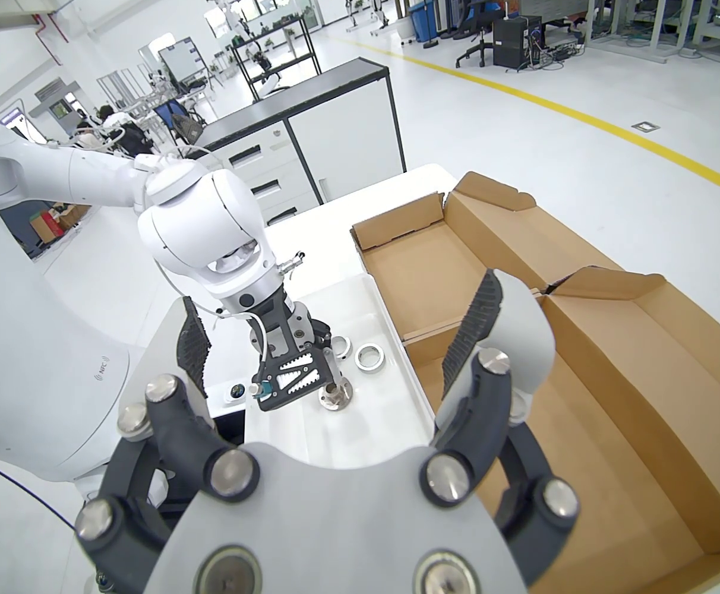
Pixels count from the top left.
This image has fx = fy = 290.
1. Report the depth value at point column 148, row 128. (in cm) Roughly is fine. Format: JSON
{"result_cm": 435}
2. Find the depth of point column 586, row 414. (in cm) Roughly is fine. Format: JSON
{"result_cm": 36}
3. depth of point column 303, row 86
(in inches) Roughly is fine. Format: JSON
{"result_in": 40}
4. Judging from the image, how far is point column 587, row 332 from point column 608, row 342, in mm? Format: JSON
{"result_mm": 25}
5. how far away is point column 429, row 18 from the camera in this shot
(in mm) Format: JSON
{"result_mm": 3943}
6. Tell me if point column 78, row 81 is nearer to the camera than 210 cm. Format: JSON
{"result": false}
